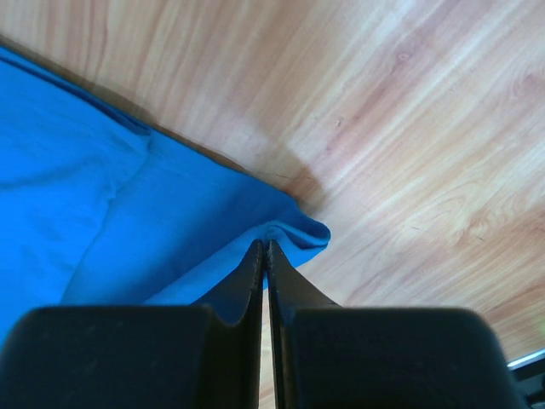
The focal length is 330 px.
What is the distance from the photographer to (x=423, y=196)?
0.607ft

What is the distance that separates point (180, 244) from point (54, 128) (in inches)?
3.67

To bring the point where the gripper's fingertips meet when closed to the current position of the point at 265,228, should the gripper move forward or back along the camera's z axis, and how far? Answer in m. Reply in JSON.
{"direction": "forward", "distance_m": 0.036}

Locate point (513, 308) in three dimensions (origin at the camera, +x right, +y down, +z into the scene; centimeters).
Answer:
(17.9, 7.7, 23.8)

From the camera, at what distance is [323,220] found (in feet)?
0.660

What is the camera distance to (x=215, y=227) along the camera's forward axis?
19.7 centimetres

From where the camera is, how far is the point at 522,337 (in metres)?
0.259

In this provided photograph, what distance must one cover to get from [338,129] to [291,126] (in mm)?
23

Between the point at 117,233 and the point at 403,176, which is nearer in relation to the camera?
the point at 403,176

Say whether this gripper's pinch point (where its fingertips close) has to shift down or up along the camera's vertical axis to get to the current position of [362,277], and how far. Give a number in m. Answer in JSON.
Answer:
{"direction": "down", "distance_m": 0.032}

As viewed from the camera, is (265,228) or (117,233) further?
(117,233)

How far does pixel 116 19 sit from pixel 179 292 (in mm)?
153

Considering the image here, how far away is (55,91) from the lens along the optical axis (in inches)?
6.14

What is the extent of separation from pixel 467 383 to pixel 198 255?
18.8 centimetres

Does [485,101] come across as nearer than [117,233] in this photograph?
Yes

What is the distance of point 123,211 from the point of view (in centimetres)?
19.8

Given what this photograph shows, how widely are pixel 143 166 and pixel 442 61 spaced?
15.5cm

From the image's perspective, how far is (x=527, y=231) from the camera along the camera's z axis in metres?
0.194

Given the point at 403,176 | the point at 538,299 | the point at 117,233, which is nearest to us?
the point at 403,176

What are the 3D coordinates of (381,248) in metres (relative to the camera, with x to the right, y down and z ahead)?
(0.073, 0.029, 0.212)

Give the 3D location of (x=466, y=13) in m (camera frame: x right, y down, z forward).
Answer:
(0.079, -0.076, 0.130)

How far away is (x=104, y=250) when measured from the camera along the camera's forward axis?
21.7 centimetres

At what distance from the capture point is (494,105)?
151 millimetres

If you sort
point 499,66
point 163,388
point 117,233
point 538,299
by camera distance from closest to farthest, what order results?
1. point 163,388
2. point 499,66
3. point 117,233
4. point 538,299

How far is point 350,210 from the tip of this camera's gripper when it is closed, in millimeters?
69

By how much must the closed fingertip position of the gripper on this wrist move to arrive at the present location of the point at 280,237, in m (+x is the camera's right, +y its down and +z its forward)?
(0.008, -0.001, 0.034)

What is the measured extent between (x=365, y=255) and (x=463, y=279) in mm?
72
